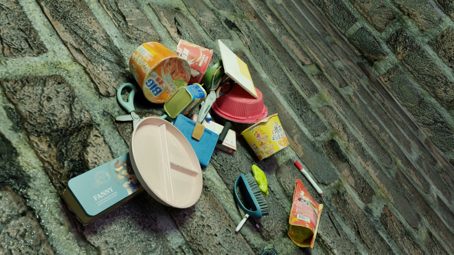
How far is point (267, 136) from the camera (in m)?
0.994
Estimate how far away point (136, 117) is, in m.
0.873
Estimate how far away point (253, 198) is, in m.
0.867
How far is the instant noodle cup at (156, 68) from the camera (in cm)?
90.4
